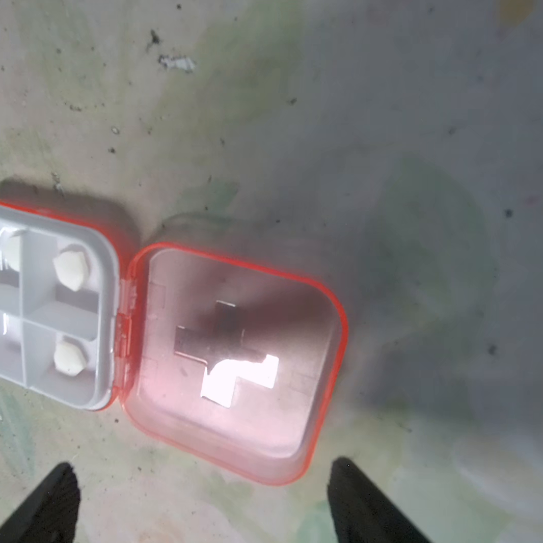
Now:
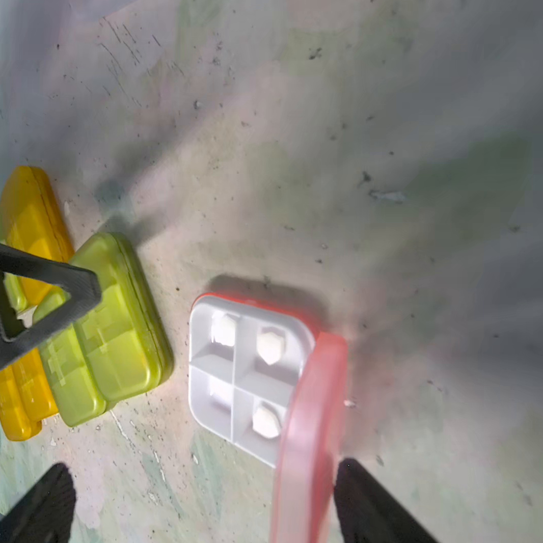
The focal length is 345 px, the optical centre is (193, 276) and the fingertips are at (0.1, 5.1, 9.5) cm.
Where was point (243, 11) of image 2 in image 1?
out of view
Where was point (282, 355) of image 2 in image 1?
[86, 279]
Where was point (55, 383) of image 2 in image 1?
out of view
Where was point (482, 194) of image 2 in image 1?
[264, 60]
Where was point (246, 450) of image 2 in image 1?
[44, 392]
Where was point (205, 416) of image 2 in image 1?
out of view
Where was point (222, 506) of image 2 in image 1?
[35, 460]
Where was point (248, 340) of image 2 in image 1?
[41, 261]
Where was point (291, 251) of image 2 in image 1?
[80, 139]
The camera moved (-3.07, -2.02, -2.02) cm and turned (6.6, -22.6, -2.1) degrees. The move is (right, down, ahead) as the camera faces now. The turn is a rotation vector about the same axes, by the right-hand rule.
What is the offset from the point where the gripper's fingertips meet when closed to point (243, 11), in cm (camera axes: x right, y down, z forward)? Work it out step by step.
In image 1: out of view, so can't triangulate
Estimated depth ≈ 14.8 cm
Right of the camera ≈ 2.2 cm
Down from the camera ≈ -10.6 cm
From the fingertips = (right, down, depth) − fingertips = (2.2, -10.6, 14.8) − (0.1, 5.1, 9.5) = (2.1, -15.7, 5.3) cm
Would closing now pinch that exact spot? no
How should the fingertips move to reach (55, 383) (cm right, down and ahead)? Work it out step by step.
In image 1: out of view, so can't triangulate
Estimated depth ≈ 27.8 cm
Right of the camera ≈ -11.2 cm
Down from the camera ≈ 8.0 cm
From the fingertips = (right, down, depth) − fingertips = (-11.2, 8.0, 27.8) − (0.1, 5.1, 9.5) = (-11.3, 2.9, 18.3) cm
Would closing now pinch that exact spot? no
